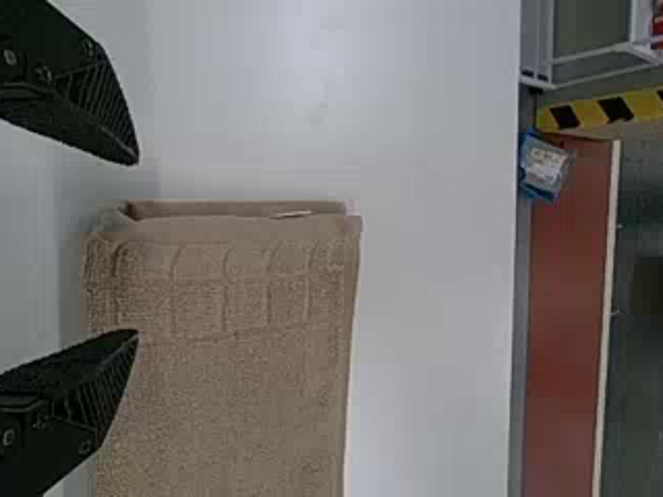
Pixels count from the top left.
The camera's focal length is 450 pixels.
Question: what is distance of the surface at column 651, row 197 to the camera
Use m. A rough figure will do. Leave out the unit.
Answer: 3.1

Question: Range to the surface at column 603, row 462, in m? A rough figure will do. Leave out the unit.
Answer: 2.9

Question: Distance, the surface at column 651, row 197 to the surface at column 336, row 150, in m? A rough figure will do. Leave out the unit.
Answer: 3.5

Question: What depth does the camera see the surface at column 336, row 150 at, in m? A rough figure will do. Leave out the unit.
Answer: 0.3

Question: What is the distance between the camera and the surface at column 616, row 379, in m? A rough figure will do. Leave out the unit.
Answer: 2.9

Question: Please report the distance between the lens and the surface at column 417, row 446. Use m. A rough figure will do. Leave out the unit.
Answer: 0.4

